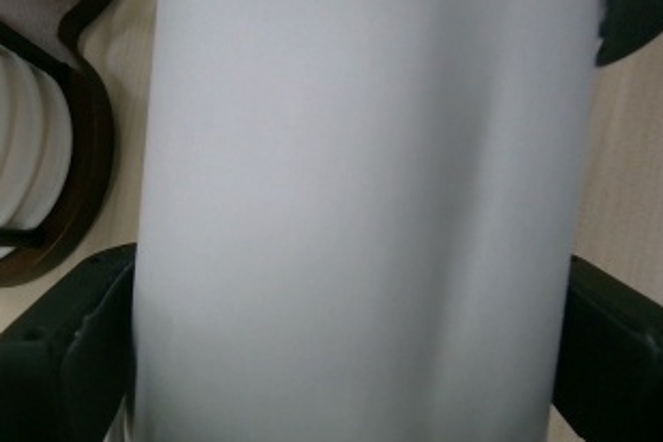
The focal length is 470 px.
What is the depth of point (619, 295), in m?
0.064
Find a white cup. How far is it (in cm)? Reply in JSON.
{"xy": [352, 239], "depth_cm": 4.9}
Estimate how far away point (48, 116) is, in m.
0.164
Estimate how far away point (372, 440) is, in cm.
5.1
